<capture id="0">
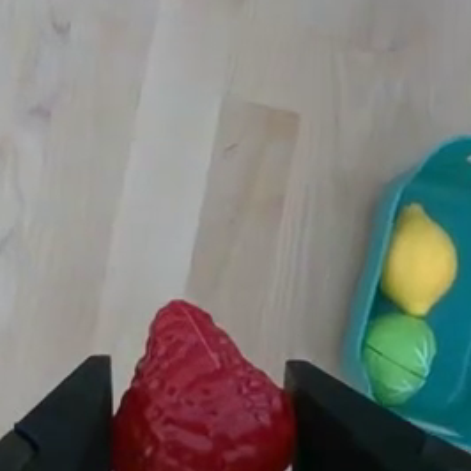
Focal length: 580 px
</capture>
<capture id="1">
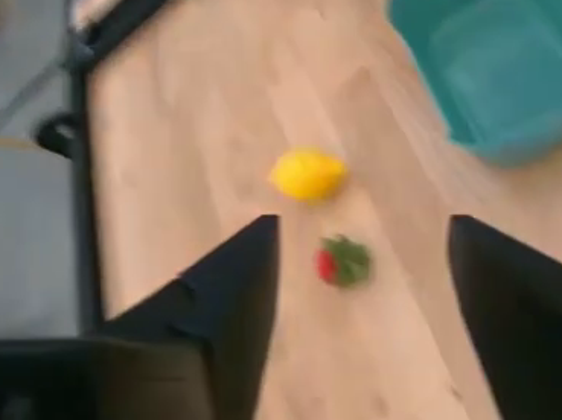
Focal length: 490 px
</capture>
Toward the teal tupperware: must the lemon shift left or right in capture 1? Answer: Right
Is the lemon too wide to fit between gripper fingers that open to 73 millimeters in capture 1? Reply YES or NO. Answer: NO
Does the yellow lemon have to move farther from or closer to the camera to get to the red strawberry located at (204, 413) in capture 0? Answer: Closer
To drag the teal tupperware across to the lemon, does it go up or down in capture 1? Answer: Down
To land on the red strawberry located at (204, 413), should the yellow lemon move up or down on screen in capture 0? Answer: Down
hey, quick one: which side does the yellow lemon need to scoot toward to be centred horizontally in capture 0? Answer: Left
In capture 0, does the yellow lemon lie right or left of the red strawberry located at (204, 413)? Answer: Right
